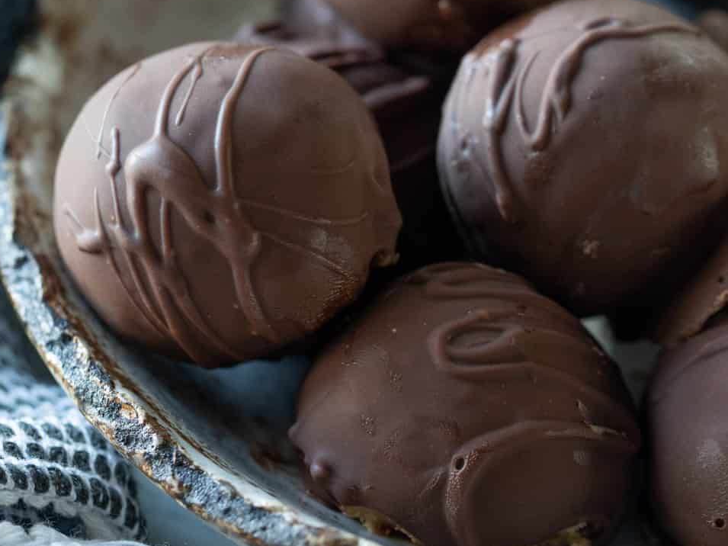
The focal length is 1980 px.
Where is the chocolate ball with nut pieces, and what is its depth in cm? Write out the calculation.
Location: (222, 202)
Edge pixels: (54, 224), (388, 178)
Size in the image = sqrt((388 - 54)^2 + (224 - 178)^2) = 337 px
Physical size ≈ 3.5 cm
Distance from the camera = focal length * physical size / size in the image = 1980 * 3.5 / 337 = 20.6 cm
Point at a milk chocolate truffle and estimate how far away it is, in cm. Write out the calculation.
Location: (471, 420)
Edge pixels: (312, 369), (632, 471)
Size in the image = sqrt((632 - 312)^2 + (471 - 369)^2) = 336 px
Physical size ≈ 3.3 cm
Distance from the camera = focal length * physical size / size in the image = 1980 * 3.3 / 336 = 19.4 cm
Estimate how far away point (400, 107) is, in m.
0.231
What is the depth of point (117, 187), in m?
0.203
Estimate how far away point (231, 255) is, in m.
0.199
